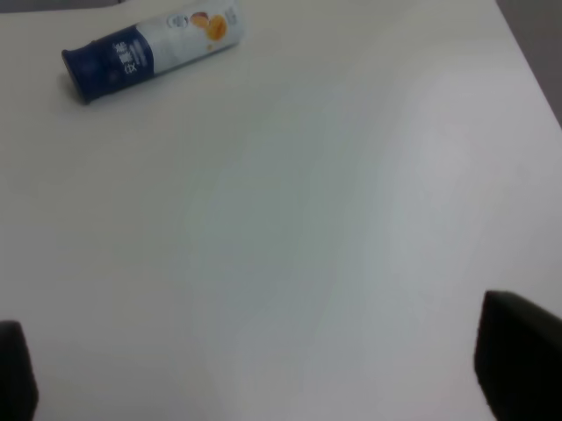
Going by depth from the camera, is the spot at (x=435, y=289) the nearer one relative to the blue-and-white bottle seen at (x=149, y=47)?
Answer: Yep.
